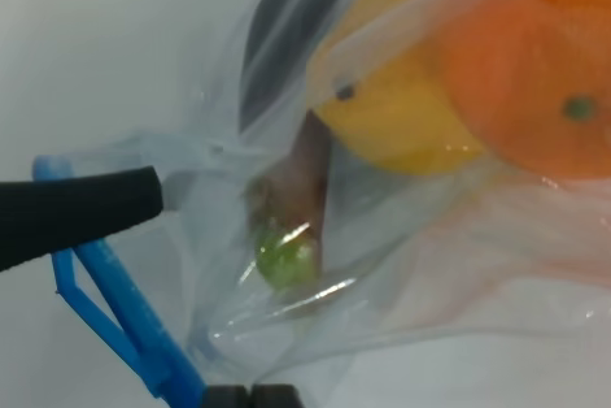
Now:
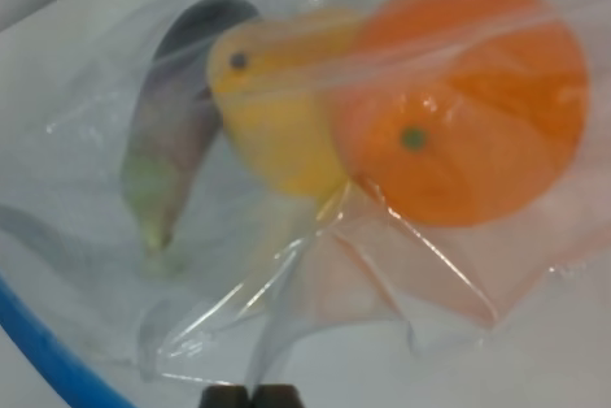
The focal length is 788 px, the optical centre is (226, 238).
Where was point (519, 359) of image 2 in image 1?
out of view
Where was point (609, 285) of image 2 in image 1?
out of view
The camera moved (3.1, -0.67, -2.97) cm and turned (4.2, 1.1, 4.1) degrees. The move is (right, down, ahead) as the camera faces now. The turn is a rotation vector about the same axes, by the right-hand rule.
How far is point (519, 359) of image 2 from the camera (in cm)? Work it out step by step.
Same point in image 1: out of view, so can't triangulate
Depth by eye: about 27.0 cm
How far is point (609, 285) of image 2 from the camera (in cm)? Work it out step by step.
Same point in image 1: out of view, so can't triangulate
Depth by eye: about 25.4 cm
